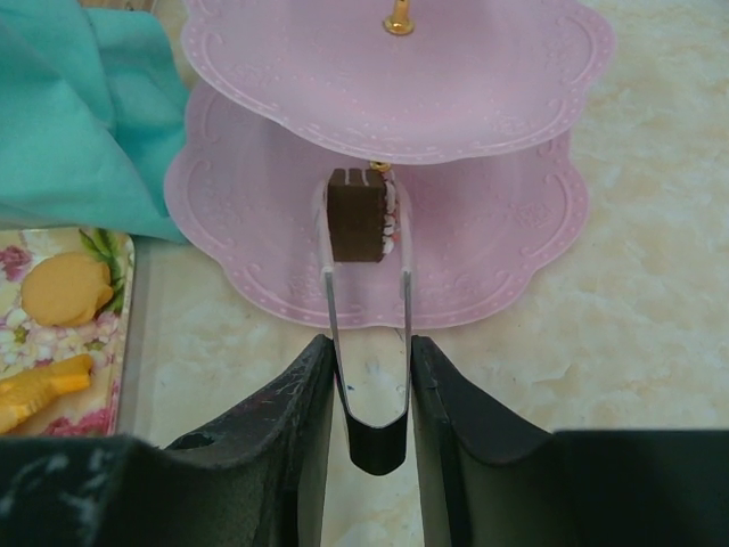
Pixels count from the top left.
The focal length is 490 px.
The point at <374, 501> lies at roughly 22.4 centimetres from the camera.
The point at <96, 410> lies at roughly 24.1 centimetres from the camera.
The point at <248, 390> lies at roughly 25.2 centimetres from the camera.
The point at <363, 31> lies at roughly 23.3 centimetres from the camera.
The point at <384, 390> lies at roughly 25.2 centimetres from the camera.
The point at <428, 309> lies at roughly 27.2 centimetres from the camera.
